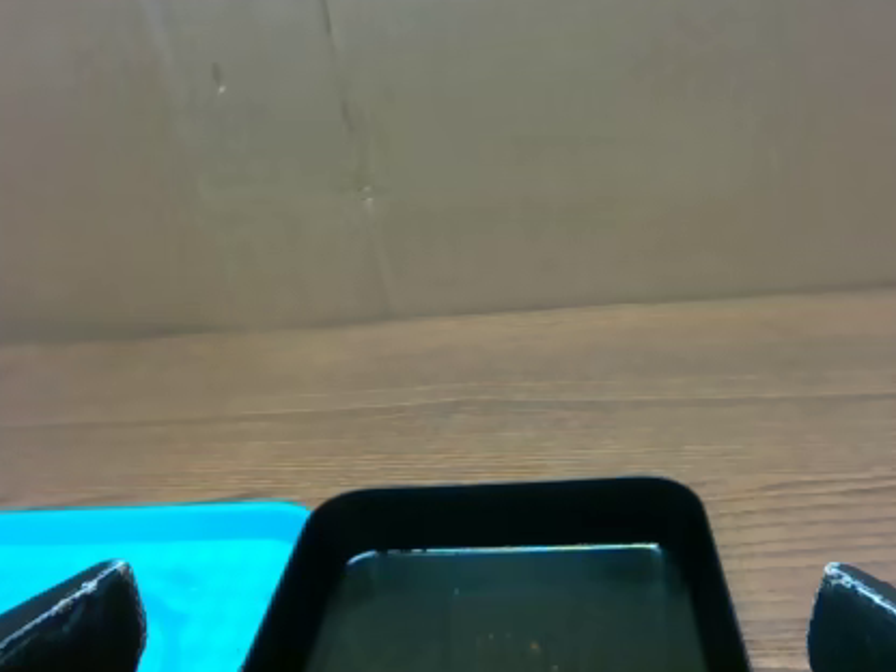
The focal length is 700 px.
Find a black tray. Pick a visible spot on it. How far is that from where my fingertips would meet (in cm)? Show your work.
Where the fingertips would meet: at (469, 600), depth ≈ 9.5 cm
Black tray: at (505, 606), depth ≈ 32.3 cm
Ahead = object depth − fingertip depth = 32.3 − 9.5 = 22.8 cm
Right of the fingertips ≈ 1.6 cm
Down from the fingertips ≈ 8.7 cm
Straight-line distance = √(ahead² + right² + down²) = √(22.8² + 1.6² + 8.7²) = 24.5 cm
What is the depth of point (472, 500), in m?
0.347
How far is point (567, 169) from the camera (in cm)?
56.9
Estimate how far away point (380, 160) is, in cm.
58.3
